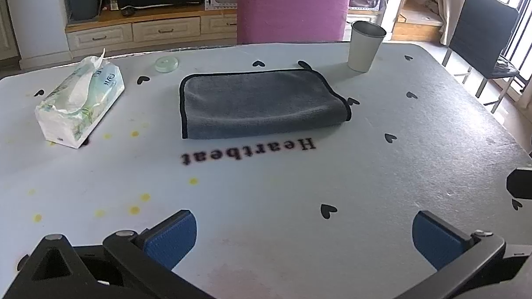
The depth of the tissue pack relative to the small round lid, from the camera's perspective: closer.
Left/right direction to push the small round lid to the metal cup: right.
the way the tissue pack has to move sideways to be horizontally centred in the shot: right.
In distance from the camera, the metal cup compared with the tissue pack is farther.
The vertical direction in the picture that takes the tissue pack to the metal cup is up.
